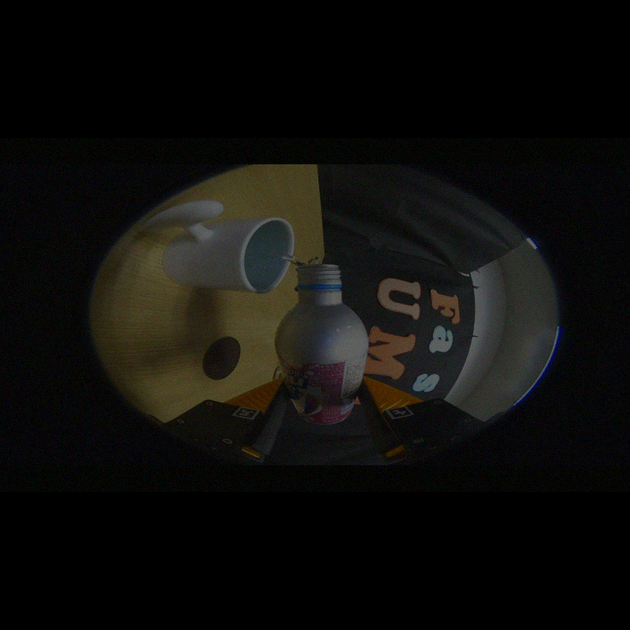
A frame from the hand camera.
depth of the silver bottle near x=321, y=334 About 8.8 centimetres.
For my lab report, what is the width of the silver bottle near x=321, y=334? About 6.1 centimetres.
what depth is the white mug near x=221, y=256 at About 6.8 centimetres.
